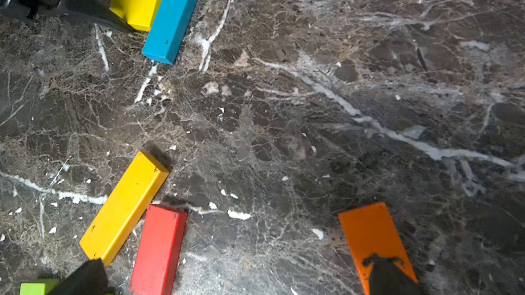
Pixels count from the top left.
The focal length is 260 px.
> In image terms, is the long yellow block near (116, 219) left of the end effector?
yes
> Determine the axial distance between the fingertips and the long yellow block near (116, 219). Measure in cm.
roughly 9.9cm
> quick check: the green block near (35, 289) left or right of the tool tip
left
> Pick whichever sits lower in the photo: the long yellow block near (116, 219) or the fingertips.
the fingertips
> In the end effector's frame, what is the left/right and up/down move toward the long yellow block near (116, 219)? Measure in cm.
left by 9.7cm, then down by 7.7cm
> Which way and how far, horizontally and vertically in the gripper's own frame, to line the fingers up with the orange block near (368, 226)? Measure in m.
right by 0.082m, then down by 0.038m
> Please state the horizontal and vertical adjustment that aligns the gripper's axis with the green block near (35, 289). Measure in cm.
left by 17.2cm, then down by 13.6cm
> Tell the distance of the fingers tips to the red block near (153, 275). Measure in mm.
roughly 132mm
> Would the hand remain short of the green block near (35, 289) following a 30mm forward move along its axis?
yes
